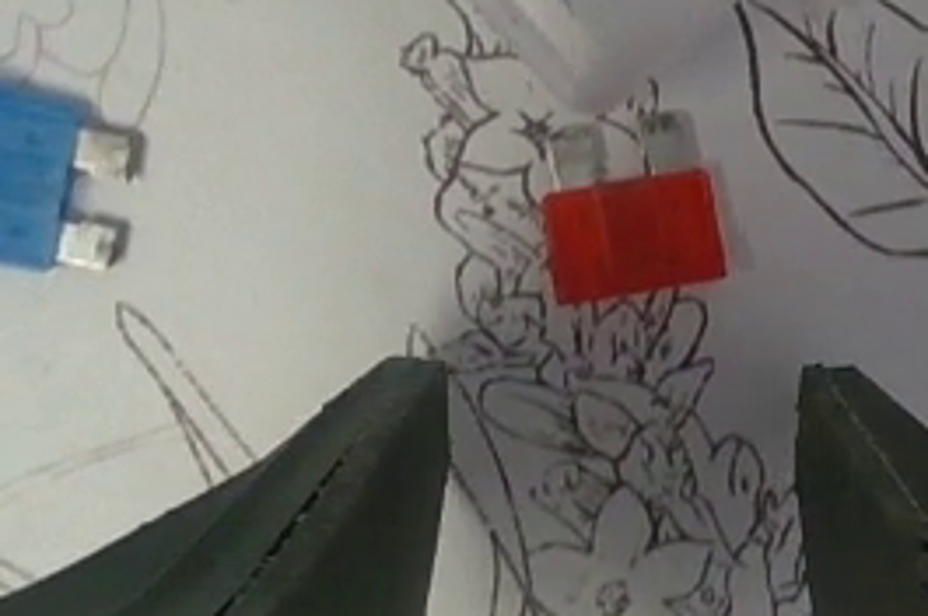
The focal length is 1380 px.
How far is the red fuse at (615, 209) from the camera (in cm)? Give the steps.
True span ≈ 1.9 cm
Edge pixels: (542, 221), (712, 195)
Apparent span = √((712 - 542)² + (221 - 195)²) = 172 px
Distance from the camera = focal length × true span / apparent span = 1380 × 1.9 / 172 = 15.2 cm
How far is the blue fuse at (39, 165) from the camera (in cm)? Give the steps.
True span ≈ 1.9 cm
Edge pixels: (22, 266), (51, 97)
Apparent span = √((51 - 22)² + (266 - 97)²) = 171 px
Distance from the camera = focal length × true span / apparent span = 1380 × 1.9 / 171 = 15.3 cm
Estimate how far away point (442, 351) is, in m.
0.155
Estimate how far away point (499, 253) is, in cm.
15.3
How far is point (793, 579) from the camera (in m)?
0.159
